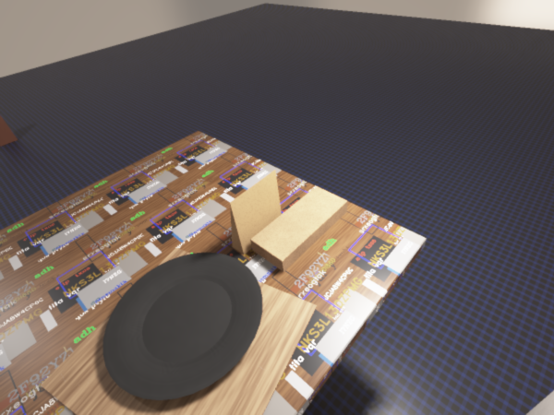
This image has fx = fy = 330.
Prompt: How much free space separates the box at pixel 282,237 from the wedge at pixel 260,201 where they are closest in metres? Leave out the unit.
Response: 0.006

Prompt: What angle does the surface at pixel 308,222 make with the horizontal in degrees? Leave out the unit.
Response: 0

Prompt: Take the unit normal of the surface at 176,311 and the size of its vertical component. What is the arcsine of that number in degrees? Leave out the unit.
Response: 90

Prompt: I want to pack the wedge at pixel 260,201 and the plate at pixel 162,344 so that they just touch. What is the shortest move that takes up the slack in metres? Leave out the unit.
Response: 0.024

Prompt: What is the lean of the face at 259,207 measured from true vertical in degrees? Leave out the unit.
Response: 0

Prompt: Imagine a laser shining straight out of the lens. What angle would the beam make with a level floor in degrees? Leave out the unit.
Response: 42

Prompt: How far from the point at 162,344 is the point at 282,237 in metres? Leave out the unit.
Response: 0.254

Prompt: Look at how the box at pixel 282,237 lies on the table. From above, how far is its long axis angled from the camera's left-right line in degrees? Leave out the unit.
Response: 46

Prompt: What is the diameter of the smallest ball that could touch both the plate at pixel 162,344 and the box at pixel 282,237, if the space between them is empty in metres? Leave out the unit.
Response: 0.039

